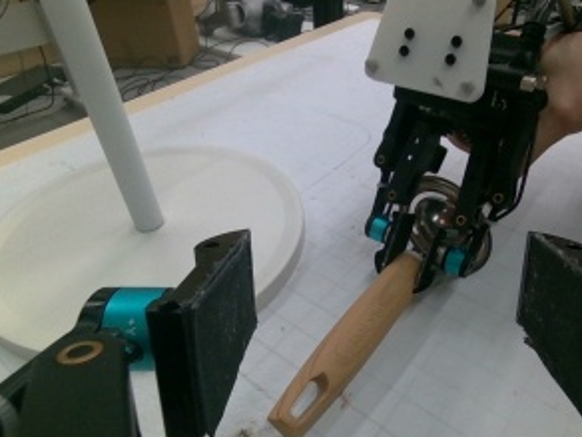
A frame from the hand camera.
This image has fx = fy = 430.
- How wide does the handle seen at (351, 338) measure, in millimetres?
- Around 22 millimetres, I'd say.
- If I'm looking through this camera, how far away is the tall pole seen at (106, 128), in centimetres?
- 23.7 centimetres, roughly.
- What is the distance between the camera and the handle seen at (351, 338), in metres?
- Estimated at 0.208 metres.
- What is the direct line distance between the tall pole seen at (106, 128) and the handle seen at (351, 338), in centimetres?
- Around 17.5 centimetres.
